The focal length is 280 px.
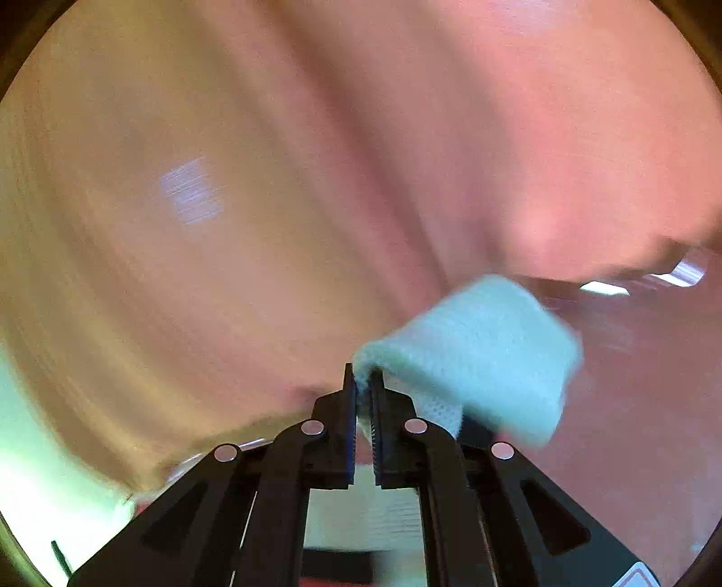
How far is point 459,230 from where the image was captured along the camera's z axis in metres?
0.247

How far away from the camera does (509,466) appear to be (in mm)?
61

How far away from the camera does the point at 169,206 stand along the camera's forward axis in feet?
0.670

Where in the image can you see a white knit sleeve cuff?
(479, 352)

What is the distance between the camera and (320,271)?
0.825ft

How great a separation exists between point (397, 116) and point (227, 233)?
0.180m

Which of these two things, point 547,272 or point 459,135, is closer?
point 459,135

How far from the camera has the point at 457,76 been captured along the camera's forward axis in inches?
6.92

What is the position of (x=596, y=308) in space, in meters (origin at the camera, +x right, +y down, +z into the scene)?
(0.322, 0.006, 0.285)

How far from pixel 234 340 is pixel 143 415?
323mm

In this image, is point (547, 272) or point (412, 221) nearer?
point (412, 221)

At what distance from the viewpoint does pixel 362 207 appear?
0.747 feet

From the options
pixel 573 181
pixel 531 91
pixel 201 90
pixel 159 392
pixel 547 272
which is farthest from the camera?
pixel 159 392

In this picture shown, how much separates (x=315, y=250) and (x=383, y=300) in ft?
0.259

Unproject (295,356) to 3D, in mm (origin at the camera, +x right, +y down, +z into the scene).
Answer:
(-78, 61, 315)

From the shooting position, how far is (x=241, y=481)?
0.206ft

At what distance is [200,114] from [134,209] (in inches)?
4.72

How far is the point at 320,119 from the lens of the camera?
18.6 cm
